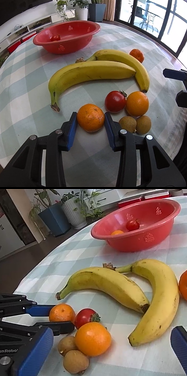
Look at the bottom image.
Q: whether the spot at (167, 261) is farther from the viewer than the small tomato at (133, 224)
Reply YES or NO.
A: NO
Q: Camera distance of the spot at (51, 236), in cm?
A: 299.6 cm
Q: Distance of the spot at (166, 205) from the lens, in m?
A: 0.297 m
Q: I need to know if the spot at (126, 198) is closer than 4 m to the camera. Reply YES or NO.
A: YES
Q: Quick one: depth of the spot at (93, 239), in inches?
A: 17.5 in
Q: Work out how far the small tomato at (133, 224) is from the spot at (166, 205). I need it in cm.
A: 9.4 cm
